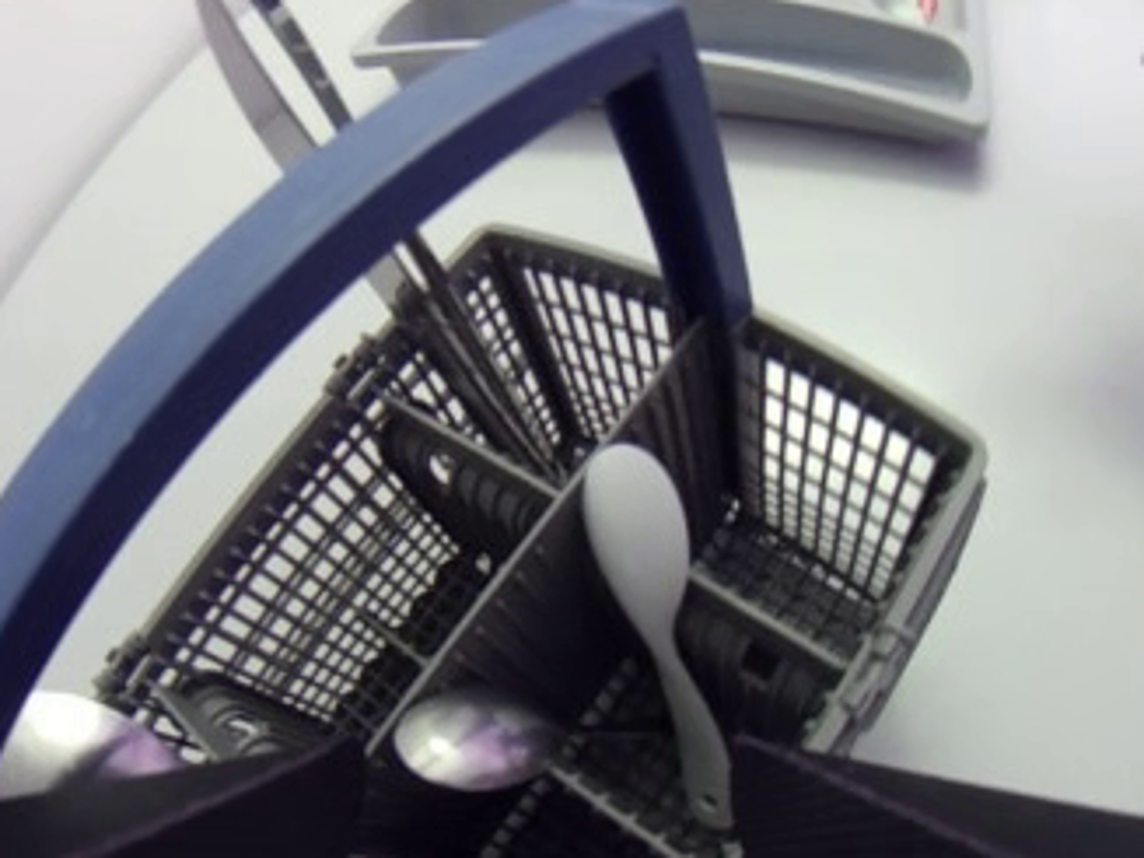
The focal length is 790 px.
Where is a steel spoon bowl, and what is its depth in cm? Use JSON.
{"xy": [474, 733], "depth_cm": 15.5}
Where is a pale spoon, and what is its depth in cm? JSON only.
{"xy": [641, 569], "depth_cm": 16.6}
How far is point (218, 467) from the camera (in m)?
0.363
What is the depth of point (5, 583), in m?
0.076
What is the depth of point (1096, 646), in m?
0.231
